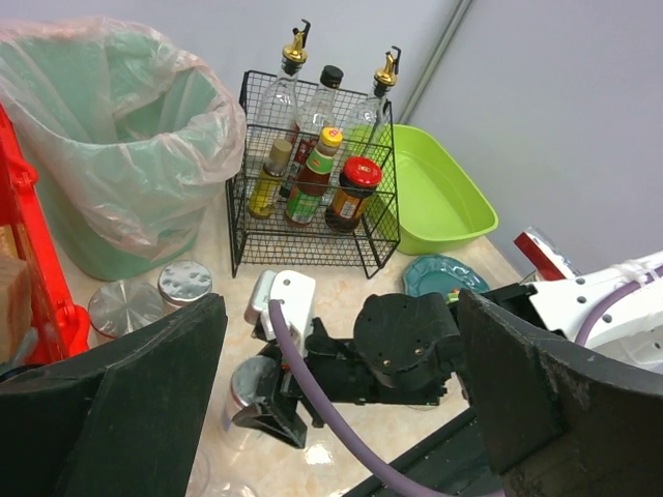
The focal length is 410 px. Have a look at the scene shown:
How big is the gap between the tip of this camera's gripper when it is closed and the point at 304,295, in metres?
0.165

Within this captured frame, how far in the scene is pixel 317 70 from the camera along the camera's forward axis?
89.9 centimetres

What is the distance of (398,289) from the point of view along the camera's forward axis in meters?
0.759

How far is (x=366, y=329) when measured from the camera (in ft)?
0.924

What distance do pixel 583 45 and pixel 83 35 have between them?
2.759 ft

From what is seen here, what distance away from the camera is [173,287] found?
444 mm

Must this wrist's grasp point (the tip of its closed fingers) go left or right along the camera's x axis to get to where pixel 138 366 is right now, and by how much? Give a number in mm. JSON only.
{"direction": "left", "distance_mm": 44}

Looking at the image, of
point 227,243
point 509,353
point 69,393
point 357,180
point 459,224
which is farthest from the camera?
point 459,224

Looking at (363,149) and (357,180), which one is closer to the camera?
(357,180)

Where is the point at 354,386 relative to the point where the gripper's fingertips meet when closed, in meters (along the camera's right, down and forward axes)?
(0.014, 0.095, 0.188)

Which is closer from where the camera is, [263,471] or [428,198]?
[263,471]

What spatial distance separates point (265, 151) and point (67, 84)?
10.67 inches

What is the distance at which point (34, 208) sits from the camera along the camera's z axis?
35.2 centimetres

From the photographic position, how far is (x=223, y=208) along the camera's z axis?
73.9 centimetres

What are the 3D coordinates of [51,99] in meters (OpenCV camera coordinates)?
(-0.344, -0.180, 0.482)

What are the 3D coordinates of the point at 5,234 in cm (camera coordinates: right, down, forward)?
(-40.7, -1.8, 49.1)

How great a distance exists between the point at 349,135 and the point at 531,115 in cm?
46.1

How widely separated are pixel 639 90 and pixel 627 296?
1.973 ft

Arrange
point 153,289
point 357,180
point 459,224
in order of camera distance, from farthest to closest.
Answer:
1. point 459,224
2. point 357,180
3. point 153,289

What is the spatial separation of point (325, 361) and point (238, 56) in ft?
2.168

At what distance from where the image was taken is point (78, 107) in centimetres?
51.5

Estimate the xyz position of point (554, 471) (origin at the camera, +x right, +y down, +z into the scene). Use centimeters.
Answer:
(4.4, 4.5, 8.0)

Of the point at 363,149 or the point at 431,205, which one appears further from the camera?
the point at 431,205

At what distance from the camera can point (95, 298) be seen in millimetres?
400

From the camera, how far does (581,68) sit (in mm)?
780

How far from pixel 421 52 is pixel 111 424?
110.7cm

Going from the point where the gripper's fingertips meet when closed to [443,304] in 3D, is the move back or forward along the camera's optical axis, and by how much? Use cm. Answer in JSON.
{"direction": "forward", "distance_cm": 13.1}
